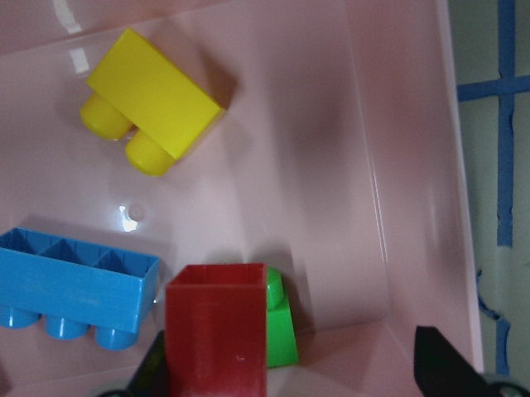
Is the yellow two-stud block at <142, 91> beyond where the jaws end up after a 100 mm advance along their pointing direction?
No.

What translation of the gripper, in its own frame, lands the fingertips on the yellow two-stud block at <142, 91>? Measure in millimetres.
79 mm left, 112 mm up, 56 mm forward.

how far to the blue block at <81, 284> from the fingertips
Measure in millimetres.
Approx. 137 mm.

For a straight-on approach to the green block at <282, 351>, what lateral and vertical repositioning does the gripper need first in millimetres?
3 mm left, 42 mm down.

